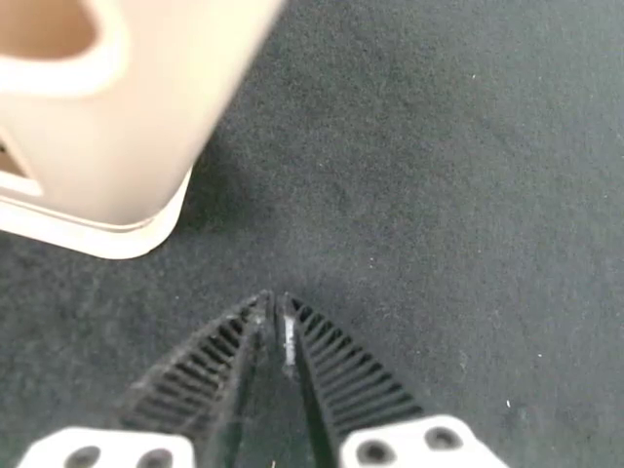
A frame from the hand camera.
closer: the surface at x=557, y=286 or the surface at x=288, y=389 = surface at x=288, y=389
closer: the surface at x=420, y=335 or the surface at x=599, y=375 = surface at x=420, y=335
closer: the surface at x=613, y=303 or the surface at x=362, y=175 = surface at x=362, y=175
